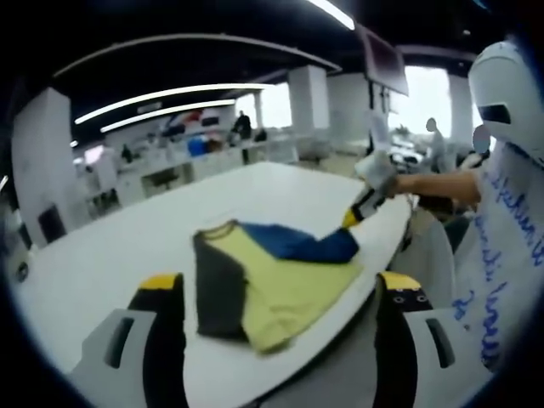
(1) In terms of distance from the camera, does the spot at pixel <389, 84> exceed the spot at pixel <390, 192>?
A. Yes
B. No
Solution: A
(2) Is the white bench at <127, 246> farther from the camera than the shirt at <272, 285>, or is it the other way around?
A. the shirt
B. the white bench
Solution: B
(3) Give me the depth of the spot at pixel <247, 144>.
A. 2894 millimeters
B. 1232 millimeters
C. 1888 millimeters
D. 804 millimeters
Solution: A
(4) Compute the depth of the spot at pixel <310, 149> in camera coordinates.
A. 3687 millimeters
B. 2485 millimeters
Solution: A
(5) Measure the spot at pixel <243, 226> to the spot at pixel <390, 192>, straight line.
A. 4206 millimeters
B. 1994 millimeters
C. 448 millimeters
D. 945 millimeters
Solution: C
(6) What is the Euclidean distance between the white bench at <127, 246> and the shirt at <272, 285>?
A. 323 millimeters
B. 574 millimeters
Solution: B
